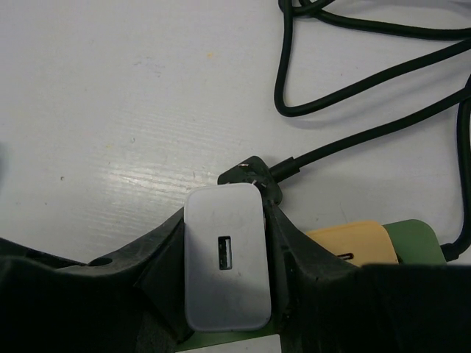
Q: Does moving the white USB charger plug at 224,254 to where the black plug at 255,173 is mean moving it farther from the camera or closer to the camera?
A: Farther
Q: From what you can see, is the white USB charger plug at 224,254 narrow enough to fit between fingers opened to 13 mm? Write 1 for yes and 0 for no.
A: 0
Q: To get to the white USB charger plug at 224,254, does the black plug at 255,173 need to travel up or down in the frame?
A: Down
